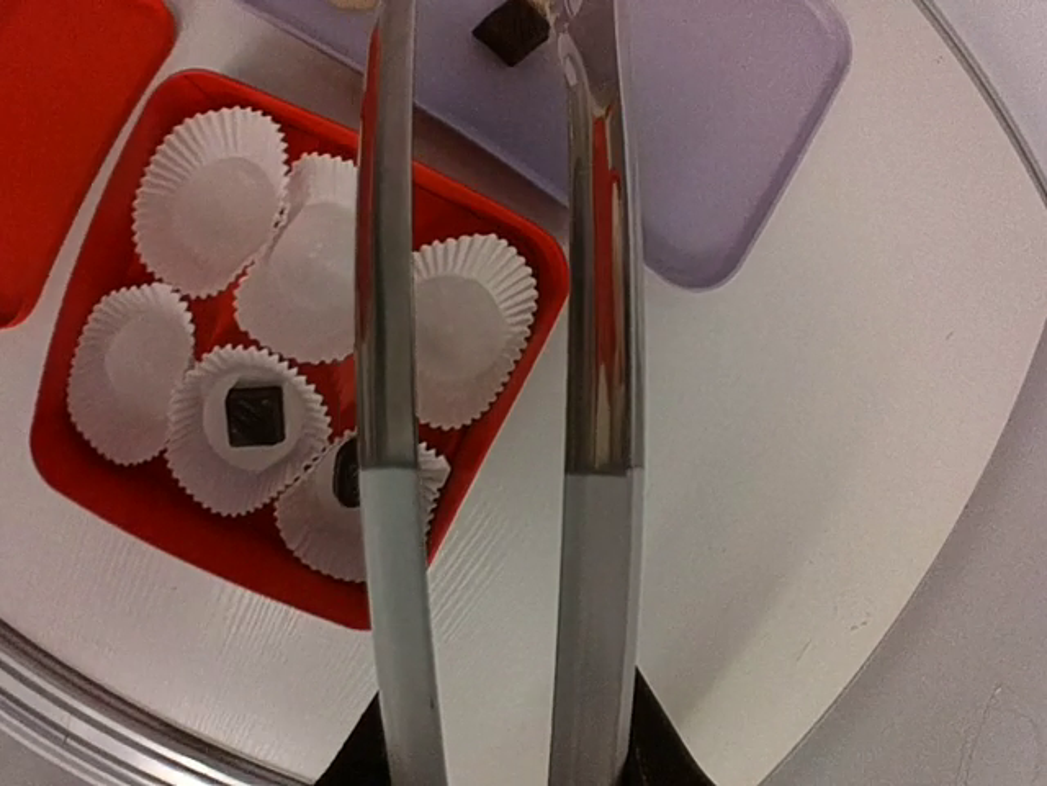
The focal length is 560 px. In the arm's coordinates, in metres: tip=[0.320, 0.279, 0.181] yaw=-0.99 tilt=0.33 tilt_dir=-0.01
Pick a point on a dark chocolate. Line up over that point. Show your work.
Dark chocolate: pixel (512, 25)
Where the gripper would land: (440, 446)
Gap right in the picture ~ 0.036 m
Gap up in the picture ~ 0.194 m
Picture right, in the arm's axes = (cos(yaw), sin(yaw)) = (cos(-0.99), sin(-0.99)) = (0.549, -0.836)
Picture up, in the arm's axes = (-sin(yaw), cos(yaw)) = (0.836, 0.549)
Move = gap right * picture right + gap up * picture up = 0.036 * (0.549, -0.836) + 0.194 * (0.836, 0.549) = (0.182, 0.076) m
Goal = tip + move = (0.320, 0.279) + (0.182, 0.076) = (0.502, 0.355) m
Distance to move = sqrt(0.182**2 + 0.076**2) = 0.197 m
Lined up before moving (within 0.02 m)? 0.197 >= 0.02, so no
